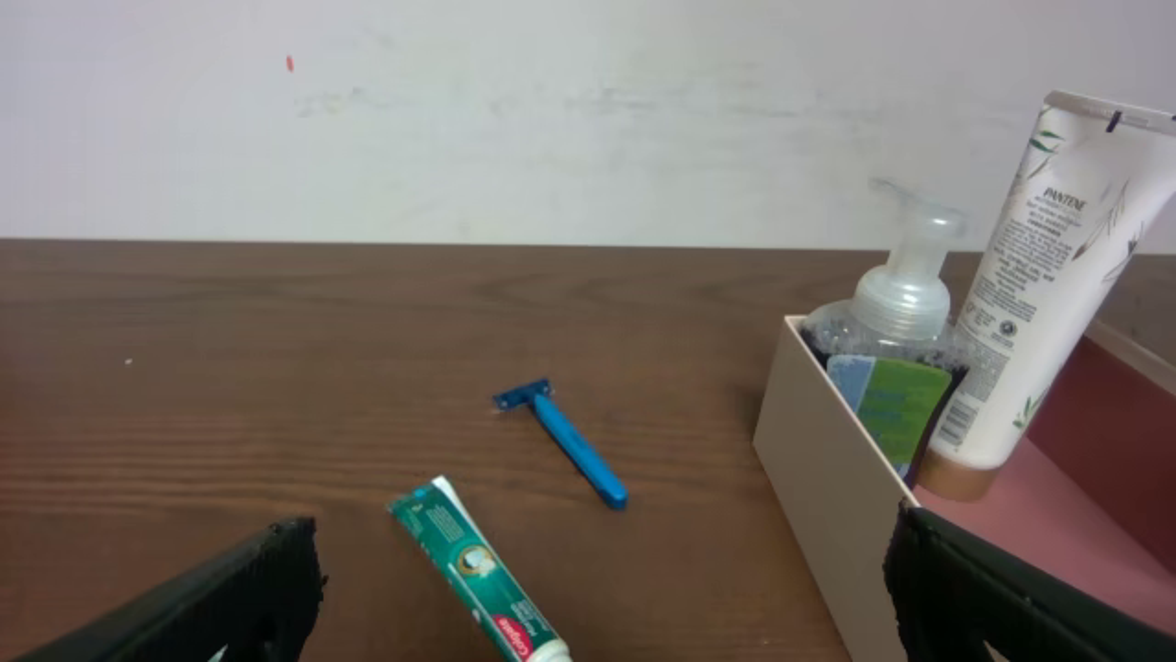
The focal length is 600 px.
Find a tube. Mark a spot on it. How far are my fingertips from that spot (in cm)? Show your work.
Where the fingertips would meet: pixel (584, 543), depth ≈ 9.5 cm
Tube: pixel (1096, 173), depth ≈ 25.3 cm
Forward = object depth - fingertip depth = 25.3 - 9.5 = 15.8 cm
Right of the fingertips ≈ 21.7 cm
Down from the fingertips ≈ -10.1 cm
Distance = sqrt(forward^2 + right^2 + down^2) = sqrt(15.8^2 + 21.7^2 + (-10.1)^2) = 28.7 cm
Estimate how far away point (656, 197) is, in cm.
60.1
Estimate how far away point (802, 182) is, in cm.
60.5
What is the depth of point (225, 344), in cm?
44.0
